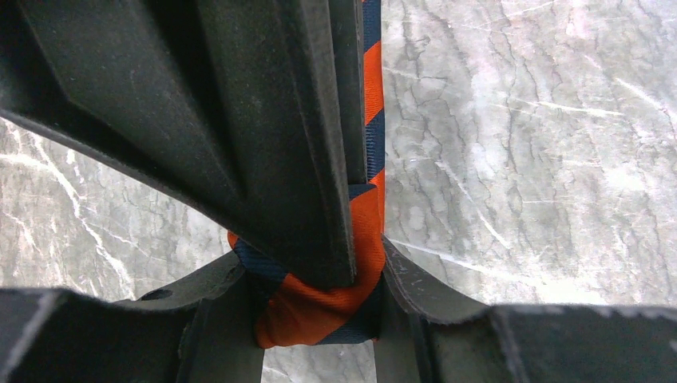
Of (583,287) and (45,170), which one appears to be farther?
(45,170)

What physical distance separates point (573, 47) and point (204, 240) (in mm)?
189

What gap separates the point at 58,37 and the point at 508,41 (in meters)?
0.160

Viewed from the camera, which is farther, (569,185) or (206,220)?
(206,220)

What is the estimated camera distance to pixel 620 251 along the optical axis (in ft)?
0.447

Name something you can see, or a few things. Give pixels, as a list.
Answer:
- roll [318, 307]

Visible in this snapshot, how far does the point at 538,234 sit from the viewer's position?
0.142 m

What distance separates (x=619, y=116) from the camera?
5.55 inches

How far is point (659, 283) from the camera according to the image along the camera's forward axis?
0.436 ft

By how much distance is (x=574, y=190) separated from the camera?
14.1 cm

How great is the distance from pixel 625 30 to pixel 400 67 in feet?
0.309

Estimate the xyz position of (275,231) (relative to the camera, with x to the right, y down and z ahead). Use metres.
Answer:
(-0.015, 0.009, 0.082)

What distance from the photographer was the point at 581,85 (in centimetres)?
14.5

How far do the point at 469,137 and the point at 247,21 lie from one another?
123mm

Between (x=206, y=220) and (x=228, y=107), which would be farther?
(x=206, y=220)

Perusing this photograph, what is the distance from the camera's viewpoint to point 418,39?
159 millimetres

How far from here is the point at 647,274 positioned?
13.4 cm

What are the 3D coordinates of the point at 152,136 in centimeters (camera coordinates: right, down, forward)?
(-3.6, -1.1, 6.7)
